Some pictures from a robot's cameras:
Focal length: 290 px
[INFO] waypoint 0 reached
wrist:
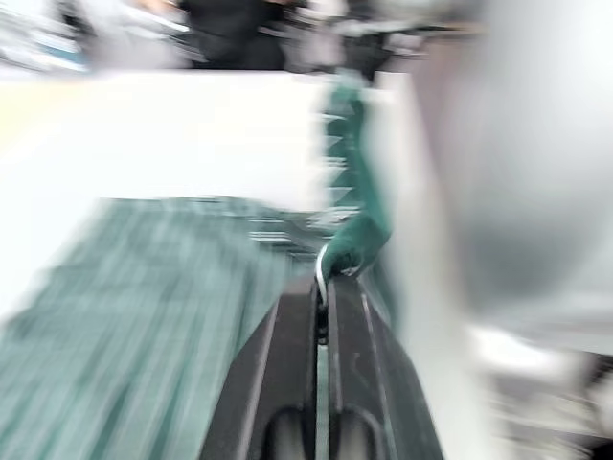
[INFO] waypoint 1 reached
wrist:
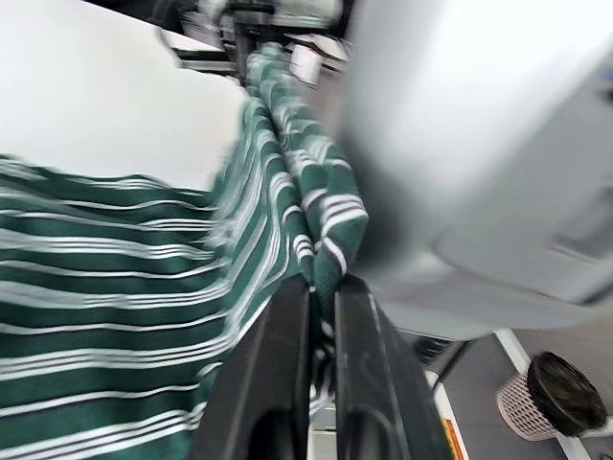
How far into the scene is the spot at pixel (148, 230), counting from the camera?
20.9cm.
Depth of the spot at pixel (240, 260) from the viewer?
16.0cm.
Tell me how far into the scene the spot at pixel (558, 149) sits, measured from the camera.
9.7cm.
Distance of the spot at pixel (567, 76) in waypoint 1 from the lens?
8.2cm.
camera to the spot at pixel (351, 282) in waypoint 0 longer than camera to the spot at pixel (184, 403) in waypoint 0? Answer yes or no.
No.
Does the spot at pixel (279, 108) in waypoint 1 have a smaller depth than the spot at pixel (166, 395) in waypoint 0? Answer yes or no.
Yes.
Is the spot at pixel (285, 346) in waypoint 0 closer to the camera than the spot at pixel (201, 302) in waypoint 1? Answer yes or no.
Yes.
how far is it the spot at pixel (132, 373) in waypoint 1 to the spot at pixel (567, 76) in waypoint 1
20.8cm.
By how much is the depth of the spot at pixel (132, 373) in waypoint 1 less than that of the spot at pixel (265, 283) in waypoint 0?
7.5cm.
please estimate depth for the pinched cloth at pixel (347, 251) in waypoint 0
9.3cm.
